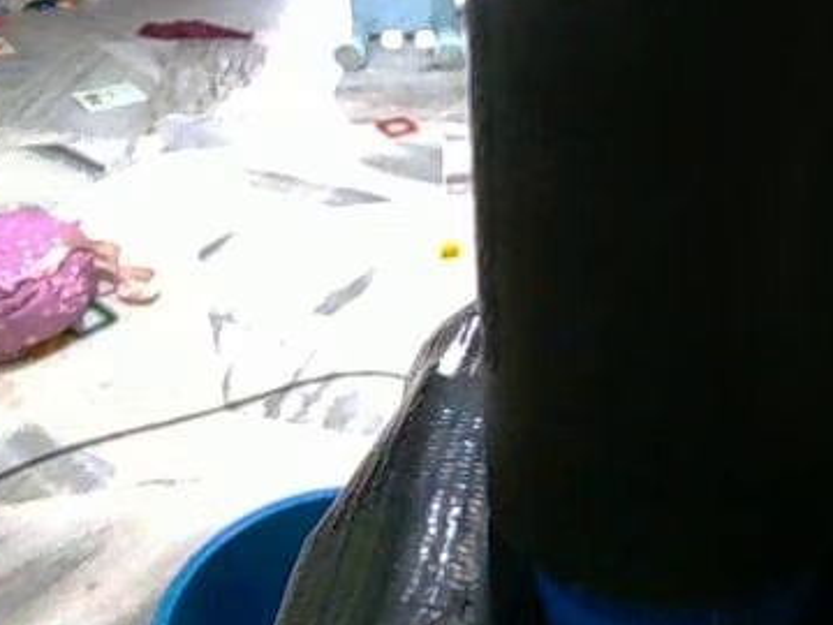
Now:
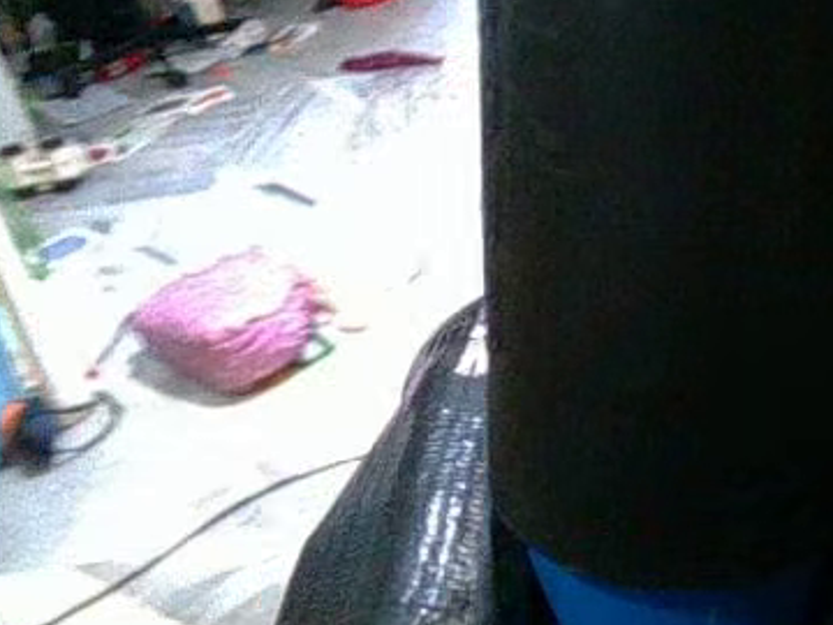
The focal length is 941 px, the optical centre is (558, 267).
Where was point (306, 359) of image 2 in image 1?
[84, 328]
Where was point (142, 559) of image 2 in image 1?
out of view
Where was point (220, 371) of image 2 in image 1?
out of view
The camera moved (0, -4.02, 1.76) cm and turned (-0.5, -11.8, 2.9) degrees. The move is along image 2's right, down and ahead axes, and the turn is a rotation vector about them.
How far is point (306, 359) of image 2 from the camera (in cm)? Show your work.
In image 1: (84, 328)
Lens distortion: small
Without the rotation = (84, 328) rotated by (0.5, 11.8, -2.9) degrees = (310, 333)
Shift in y = 333 - 359 = -26 px
Pixels from centre = 333 - 267 = 66 px
Depth = (focal length * move down - pixels from centre * move ahead) / shift = (941 * (-4.02) - 66 * 1.76) / (-26) = (-3782.82 - 116.16) / (-26) = -3898.98 / (-26) = 150.0 cm
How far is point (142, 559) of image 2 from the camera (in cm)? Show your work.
In image 1: out of view, so can't triangulate
Depth ~ 118.6 cm
